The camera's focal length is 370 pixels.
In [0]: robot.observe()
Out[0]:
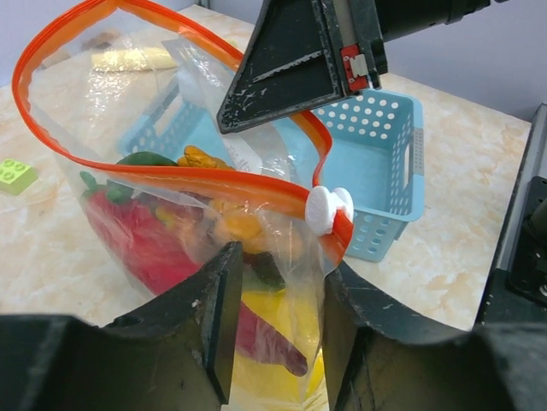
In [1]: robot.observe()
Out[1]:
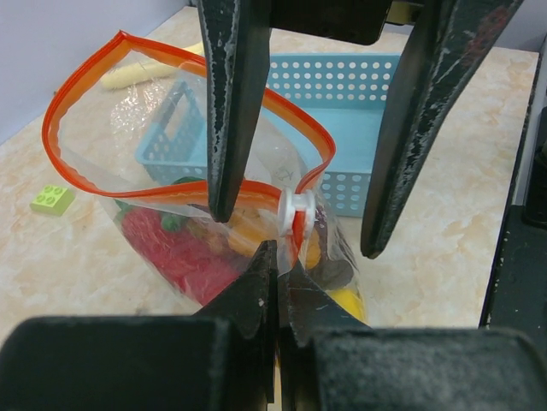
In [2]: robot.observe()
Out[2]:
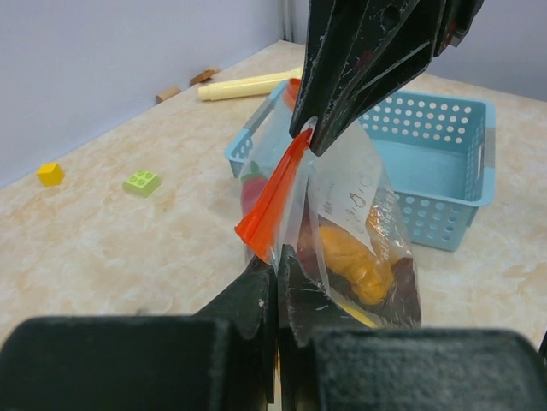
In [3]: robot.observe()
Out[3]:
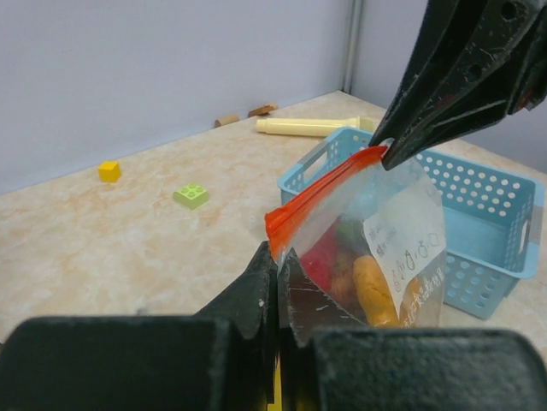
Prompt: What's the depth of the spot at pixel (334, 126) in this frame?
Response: approx. 72.8 cm

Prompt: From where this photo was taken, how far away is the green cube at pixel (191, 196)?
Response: approx. 56.0 cm

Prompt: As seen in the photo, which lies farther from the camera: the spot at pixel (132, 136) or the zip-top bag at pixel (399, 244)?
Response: the spot at pixel (132, 136)

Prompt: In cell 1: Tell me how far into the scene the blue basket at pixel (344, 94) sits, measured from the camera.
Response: approx. 51.5 cm

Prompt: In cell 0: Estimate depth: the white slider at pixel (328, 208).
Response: approx. 10.8 cm

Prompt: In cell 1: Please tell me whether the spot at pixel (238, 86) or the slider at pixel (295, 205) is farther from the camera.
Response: the slider at pixel (295, 205)

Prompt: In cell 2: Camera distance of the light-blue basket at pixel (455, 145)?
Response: approx. 52.6 cm

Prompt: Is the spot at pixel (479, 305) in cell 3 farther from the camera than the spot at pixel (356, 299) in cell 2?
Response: yes

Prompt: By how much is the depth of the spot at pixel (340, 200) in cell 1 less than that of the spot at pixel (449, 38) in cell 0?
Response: 23.9 cm

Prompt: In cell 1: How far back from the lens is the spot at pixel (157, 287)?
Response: approx. 39.0 cm

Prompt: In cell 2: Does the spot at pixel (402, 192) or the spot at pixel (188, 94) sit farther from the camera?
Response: the spot at pixel (188, 94)

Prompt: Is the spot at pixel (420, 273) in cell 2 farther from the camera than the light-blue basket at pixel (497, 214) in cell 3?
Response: no

